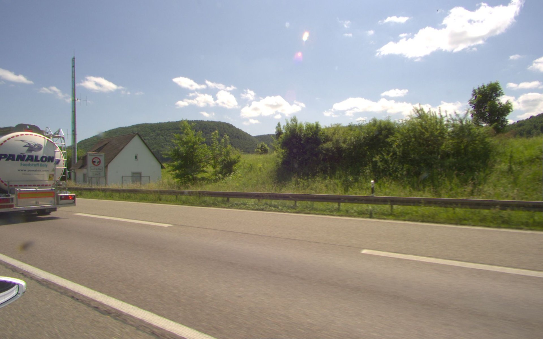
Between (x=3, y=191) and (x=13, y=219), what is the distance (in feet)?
3.34

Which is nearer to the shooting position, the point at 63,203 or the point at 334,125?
the point at 63,203

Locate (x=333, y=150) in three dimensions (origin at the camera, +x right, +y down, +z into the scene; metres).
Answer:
(3.86, -1.42, 17.25)

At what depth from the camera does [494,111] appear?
64.5 feet

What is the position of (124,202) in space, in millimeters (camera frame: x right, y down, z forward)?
(-8896, 1641, 16819)

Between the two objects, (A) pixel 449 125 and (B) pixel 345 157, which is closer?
(A) pixel 449 125

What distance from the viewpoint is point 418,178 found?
13995 millimetres

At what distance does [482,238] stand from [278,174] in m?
12.8

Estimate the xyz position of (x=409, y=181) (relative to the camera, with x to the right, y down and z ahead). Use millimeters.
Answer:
(6911, 346, 13953)

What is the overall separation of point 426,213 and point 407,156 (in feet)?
20.3

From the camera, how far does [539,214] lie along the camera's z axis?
27.2ft

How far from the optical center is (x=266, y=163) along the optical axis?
22127 mm

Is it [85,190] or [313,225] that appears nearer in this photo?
[313,225]

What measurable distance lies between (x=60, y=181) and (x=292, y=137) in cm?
1305

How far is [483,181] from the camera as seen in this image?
12.2 meters

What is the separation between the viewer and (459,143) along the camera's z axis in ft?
46.7

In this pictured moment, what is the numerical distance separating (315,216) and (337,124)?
959 centimetres

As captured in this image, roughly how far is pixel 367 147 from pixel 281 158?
630cm

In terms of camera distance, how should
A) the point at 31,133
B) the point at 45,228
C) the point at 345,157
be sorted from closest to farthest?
the point at 45,228, the point at 31,133, the point at 345,157

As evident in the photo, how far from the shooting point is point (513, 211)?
8.40m

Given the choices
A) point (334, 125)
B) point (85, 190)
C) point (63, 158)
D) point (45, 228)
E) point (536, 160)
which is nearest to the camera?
point (45, 228)

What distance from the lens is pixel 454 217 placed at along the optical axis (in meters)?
9.04

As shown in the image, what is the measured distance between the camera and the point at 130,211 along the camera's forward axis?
1253 centimetres
